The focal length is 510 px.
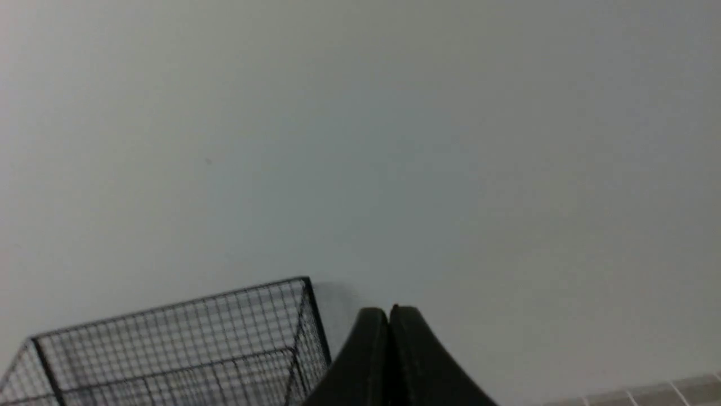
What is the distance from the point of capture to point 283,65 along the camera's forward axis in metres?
0.502

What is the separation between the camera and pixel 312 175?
0.532m

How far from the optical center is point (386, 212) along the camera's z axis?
54.0 cm

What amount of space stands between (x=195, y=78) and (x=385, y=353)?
47.8 cm

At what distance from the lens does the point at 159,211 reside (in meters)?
0.552

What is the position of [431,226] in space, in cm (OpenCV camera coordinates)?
(6.4, 1.5, 54.2)

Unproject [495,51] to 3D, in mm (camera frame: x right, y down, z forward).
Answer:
(120, -154, 493)

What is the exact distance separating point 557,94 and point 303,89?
0.249 meters

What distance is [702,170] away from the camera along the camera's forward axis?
1.692 ft

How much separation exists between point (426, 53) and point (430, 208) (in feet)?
0.510

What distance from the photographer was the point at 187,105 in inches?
20.33

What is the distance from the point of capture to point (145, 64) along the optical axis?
506mm

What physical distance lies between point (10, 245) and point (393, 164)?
1.431 ft

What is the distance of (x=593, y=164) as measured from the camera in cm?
51.8

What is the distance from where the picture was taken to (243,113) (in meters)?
0.517

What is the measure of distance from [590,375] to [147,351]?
20.24 inches

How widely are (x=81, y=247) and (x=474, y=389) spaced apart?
0.593 meters

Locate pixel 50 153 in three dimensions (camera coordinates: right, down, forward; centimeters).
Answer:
(-33.6, -6.2, 53.8)
